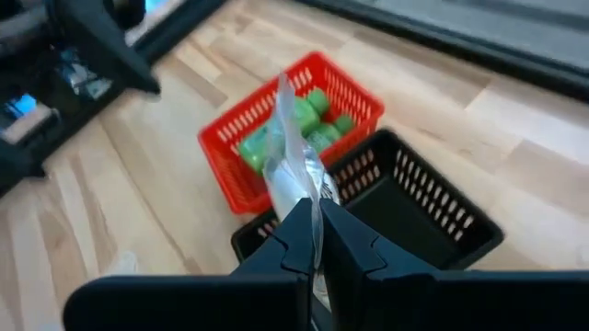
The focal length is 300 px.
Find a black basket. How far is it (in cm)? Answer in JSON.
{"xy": [398, 194], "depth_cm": 26.2}
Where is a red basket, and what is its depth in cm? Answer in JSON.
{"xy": [314, 73], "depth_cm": 31.8}
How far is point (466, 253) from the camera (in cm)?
21.4
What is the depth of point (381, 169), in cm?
26.1
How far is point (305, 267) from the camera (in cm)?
6.1
